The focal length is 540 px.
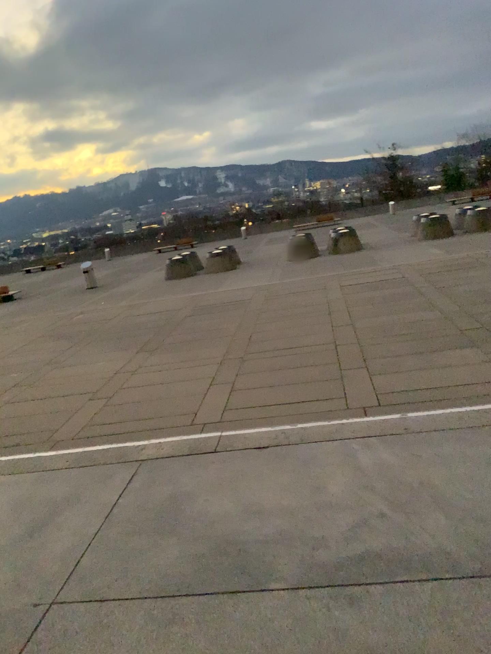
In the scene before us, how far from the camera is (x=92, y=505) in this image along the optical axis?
3252mm

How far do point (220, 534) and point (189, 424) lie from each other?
1814 mm

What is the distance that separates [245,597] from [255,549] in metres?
0.32

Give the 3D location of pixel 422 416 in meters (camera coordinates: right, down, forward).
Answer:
(1.18, 0.64, 3.61)

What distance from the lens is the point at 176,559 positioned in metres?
2.61

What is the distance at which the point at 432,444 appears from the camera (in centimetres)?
333

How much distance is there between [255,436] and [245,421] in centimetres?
52

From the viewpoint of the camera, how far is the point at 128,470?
12.0 ft

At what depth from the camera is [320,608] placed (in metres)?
2.16

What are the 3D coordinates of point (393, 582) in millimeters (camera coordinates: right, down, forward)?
(611, 1074, 2221)

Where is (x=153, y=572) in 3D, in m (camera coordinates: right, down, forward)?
(-0.43, 1.18, 2.55)

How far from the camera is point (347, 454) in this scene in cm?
338

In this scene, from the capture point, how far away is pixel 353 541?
2516 mm

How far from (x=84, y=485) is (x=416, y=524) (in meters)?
2.08

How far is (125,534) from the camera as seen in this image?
2.90 metres

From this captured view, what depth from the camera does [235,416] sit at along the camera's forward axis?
452 centimetres
